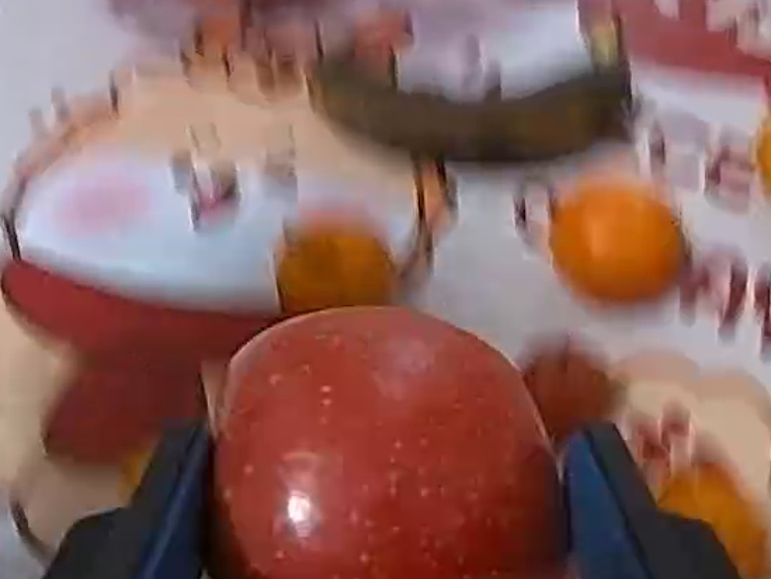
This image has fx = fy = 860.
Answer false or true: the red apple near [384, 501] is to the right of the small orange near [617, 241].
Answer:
false
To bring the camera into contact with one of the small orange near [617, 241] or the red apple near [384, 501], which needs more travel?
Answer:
the small orange
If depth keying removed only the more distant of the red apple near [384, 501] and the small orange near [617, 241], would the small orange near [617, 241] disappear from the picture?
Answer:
yes
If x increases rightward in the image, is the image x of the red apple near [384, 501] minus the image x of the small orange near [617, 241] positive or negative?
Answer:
negative
